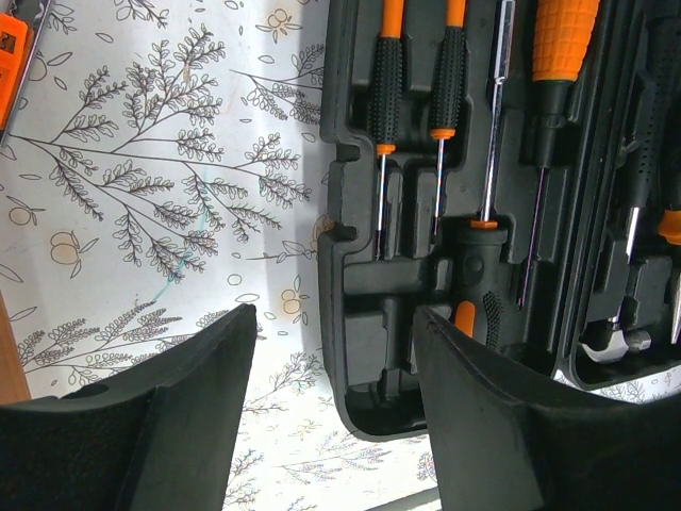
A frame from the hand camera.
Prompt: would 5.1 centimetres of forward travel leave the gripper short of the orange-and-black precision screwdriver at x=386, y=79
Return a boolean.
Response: true

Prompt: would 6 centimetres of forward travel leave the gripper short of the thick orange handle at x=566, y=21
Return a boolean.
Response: true

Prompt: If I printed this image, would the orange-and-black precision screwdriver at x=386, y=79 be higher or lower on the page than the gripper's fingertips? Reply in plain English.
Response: In the image, the orange-and-black precision screwdriver at x=386, y=79 appears higher than the gripper's fingertips.

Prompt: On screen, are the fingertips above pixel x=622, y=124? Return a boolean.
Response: False.

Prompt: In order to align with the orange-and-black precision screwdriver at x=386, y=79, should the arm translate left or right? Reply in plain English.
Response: The orange-and-black precision screwdriver at x=386, y=79 is positioned to the gripper's right.

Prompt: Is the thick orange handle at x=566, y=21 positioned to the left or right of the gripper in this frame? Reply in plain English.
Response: To grasp the thick orange handle at x=566, y=21, the jaws have to slide right.

